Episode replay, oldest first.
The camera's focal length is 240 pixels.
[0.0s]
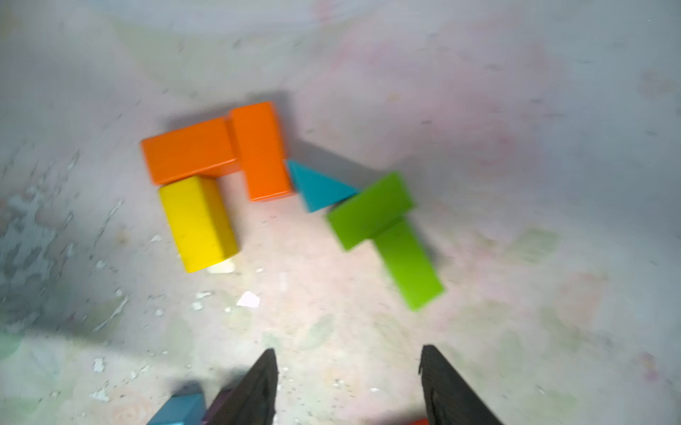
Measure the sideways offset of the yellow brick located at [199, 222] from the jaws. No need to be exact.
10 cm to the left
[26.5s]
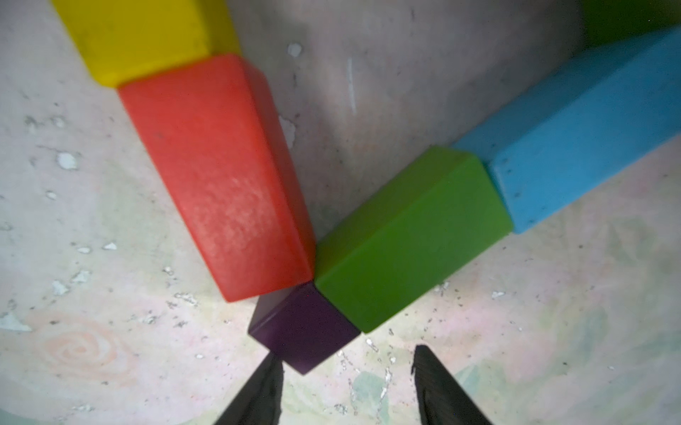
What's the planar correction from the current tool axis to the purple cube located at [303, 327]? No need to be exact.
1 cm to the left, 2 cm up
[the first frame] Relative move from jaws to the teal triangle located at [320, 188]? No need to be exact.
2 cm to the left, 3 cm up, 10 cm forward
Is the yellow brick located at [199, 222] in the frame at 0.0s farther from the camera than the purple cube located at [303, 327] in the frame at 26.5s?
yes
